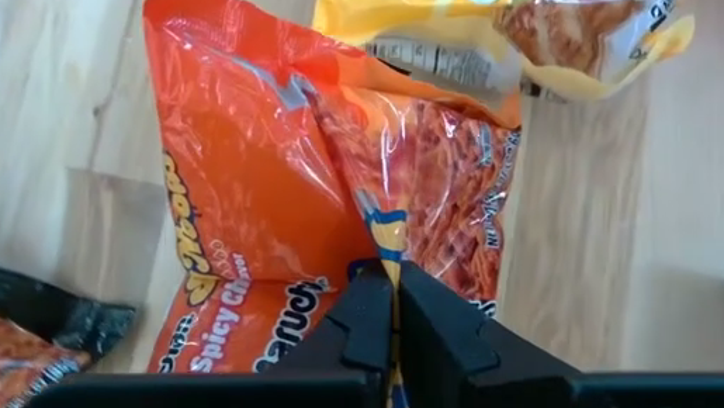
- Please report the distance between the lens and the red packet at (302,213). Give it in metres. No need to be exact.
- Approximately 0.10 metres
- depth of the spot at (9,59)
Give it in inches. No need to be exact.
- Approximately 7 inches
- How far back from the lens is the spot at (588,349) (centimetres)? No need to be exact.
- Approximately 17 centimetres
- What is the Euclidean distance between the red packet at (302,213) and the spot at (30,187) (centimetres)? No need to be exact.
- Approximately 13 centimetres
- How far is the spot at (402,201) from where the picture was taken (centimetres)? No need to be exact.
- Approximately 11 centimetres
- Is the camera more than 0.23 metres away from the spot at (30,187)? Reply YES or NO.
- NO
